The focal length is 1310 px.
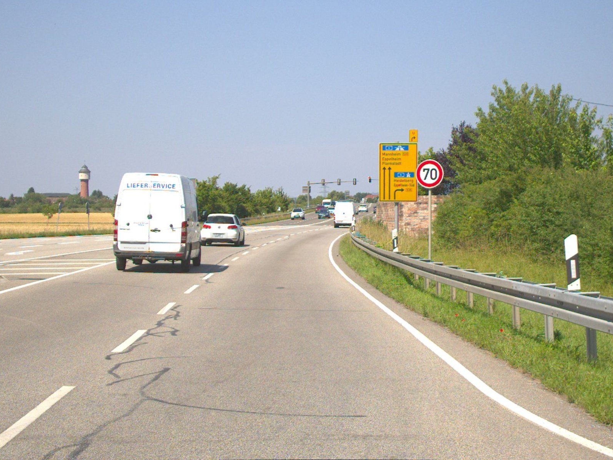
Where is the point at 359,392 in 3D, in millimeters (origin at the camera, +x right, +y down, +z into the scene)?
(465, 1406, 11426)

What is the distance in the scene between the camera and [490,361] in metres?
14.1

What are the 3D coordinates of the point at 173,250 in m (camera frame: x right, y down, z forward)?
(-3.42, 0.52, 33.85)

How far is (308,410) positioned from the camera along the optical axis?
34.0ft

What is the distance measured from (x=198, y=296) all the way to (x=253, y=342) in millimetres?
9327

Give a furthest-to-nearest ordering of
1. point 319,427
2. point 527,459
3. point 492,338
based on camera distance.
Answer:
point 492,338, point 319,427, point 527,459

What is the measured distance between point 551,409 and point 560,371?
6.65 ft

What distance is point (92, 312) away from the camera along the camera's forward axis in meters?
20.3

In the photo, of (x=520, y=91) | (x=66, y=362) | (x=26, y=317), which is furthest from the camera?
(x=520, y=91)

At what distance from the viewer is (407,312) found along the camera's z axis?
21670 millimetres

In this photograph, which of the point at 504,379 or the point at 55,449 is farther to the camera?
the point at 504,379

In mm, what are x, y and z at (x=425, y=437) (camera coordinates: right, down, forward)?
(824, 1425, 9062)

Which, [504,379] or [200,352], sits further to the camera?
[200,352]

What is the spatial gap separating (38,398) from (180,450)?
2.52 meters

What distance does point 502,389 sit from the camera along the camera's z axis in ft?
38.4

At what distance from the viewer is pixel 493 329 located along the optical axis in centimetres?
1699

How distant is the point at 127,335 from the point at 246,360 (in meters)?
3.24

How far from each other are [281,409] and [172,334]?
653 cm

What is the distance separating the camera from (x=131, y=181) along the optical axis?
111ft

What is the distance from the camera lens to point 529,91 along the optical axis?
5814cm

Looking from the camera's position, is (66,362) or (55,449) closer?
(55,449)

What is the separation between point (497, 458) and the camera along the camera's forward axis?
27.5ft

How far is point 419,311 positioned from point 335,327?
4.17m
